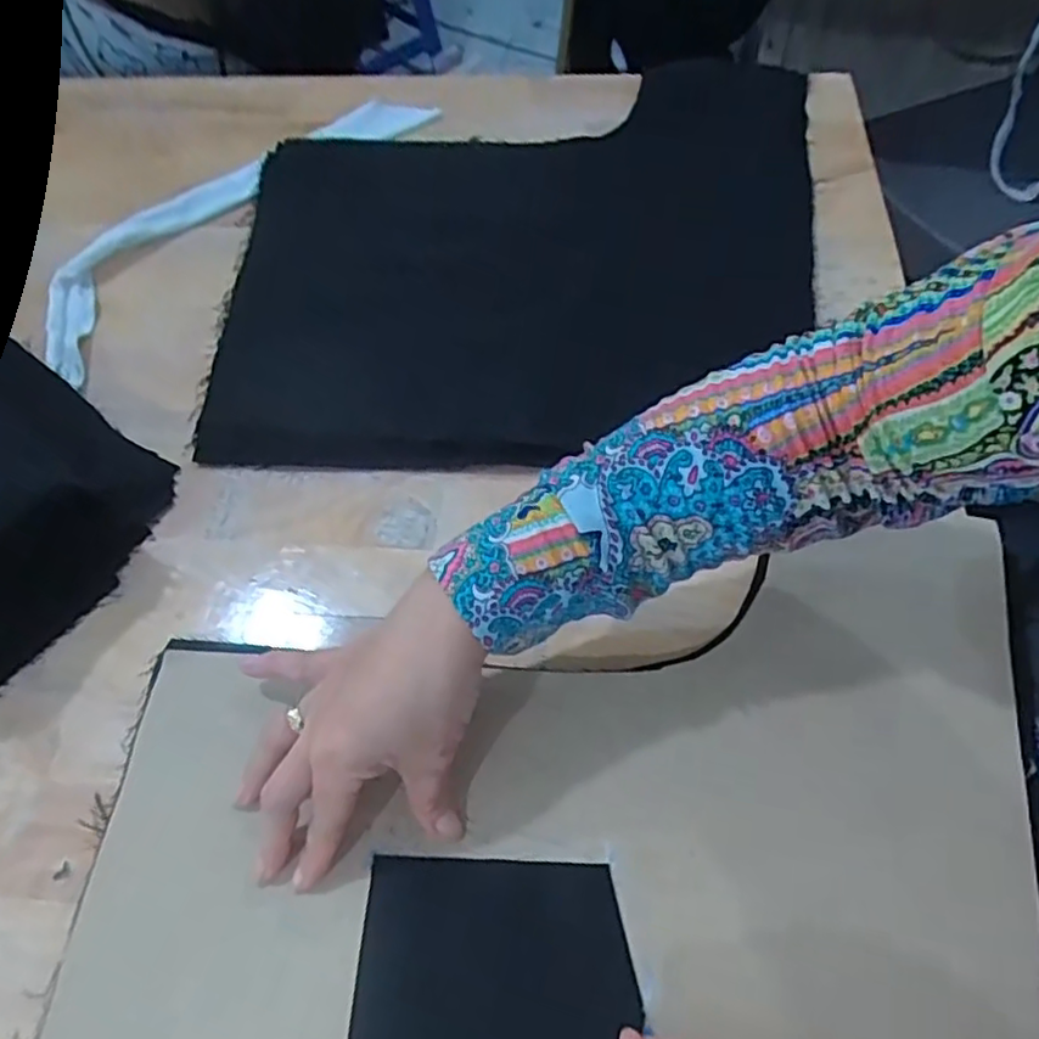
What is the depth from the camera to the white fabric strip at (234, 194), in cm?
62.6
